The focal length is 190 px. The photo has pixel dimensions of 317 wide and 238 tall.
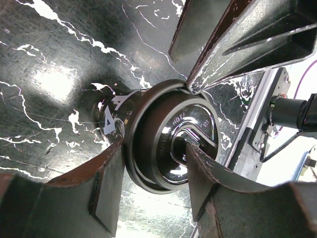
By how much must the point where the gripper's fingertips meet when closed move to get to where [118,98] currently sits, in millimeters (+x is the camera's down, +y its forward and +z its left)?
(-40, 28, 35)

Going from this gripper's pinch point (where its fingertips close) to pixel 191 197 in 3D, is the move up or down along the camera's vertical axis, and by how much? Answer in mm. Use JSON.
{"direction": "down", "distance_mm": 27}

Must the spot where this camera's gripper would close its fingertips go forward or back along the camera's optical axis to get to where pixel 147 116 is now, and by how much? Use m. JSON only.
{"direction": "back", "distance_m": 0.021}

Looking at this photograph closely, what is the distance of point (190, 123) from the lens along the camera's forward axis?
140mm

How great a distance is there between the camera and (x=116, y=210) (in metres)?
0.109

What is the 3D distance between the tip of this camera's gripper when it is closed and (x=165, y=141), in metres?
0.021

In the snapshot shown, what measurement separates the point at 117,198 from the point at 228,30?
11.2 centimetres

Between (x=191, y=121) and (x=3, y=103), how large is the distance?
0.152 m

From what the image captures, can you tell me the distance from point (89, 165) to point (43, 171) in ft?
0.400

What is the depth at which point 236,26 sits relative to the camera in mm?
103

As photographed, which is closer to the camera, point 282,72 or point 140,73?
point 140,73

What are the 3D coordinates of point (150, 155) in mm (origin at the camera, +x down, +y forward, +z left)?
(22, 123, 6)

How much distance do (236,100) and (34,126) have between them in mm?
322

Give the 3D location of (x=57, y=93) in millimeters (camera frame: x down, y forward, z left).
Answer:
(-25, 179, 95)

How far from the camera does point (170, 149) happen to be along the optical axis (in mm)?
134

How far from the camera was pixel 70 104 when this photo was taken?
0.188 meters

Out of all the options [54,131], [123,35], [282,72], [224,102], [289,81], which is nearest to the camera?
[54,131]

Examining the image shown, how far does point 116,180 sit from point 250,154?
0.400 m

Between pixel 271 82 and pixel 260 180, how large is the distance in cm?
24.6

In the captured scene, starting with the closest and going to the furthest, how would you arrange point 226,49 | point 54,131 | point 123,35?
point 226,49, point 54,131, point 123,35

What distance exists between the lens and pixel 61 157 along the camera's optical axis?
7.55 inches

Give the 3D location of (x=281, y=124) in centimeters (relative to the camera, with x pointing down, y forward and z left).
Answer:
(0.8, 41.6, -26.5)

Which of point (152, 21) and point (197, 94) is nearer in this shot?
point (197, 94)

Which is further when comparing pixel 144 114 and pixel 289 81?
pixel 289 81

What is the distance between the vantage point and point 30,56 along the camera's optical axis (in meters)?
0.161

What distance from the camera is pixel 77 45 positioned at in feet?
0.594

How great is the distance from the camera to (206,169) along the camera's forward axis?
0.293 feet
